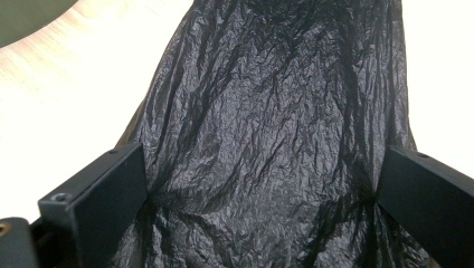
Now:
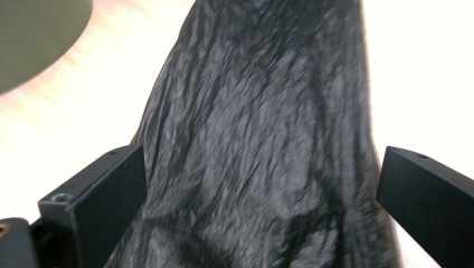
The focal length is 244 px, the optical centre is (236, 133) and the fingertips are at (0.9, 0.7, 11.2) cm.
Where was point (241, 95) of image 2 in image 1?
[263, 66]
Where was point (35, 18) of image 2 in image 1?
out of view
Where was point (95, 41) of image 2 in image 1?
[99, 3]
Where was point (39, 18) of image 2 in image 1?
out of view
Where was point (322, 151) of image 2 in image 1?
[353, 133]
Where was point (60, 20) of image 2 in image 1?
out of view
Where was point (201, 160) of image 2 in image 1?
[216, 134]
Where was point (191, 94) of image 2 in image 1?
[207, 62]
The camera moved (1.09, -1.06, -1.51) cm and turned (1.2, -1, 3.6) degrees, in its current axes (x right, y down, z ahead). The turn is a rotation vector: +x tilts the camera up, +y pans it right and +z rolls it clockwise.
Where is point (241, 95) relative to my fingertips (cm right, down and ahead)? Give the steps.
In image 1: (263, 66)
Lens distortion: small
Corrected for the turn = (263, 66) rotated by (-1.2, 1, -3.6) degrees = (263, 70)
Shift in y = 70 - 95 = -25 px
Pixels from centre = 70 - 133 = -63 px
Depth = (focal length × move down - pixels from centre × move ahead) / shift = (244 × (-1.06) - (-63) × (-1.51)) / (-25) = (-258.64 - 95.13) / (-25) = -353.77 / (-25) = 14.2 cm
Right of the camera = (x - centre x) × depth / focal length = (241 - 236) × 14.2 / 244 = 0.3 cm
Down from the camera = (y - centre y) × depth / focal length = (95 - 133) × 14.2 / 244 = -2.2 cm
Offset = (right, down, depth) - fingertips = (0.3, -2.2, 14.2) - (0.9, 0.7, 11.2) = (-0.6, -2.9, 3.0) cm
Between the fingers? no
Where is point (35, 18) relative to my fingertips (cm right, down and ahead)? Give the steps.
In image 1: out of view, so can't triangulate
Depth ≈ 14.4 cm
Right of the camera ≈ -12.0 cm
Down from the camera ≈ -6.9 cm
Offset = (right, down, depth) - fingertips = (-12.0, -6.9, 14.4) - (0.9, 0.7, 11.2) = (-12.9, -7.6, 3.2) cm
Between the fingers? no
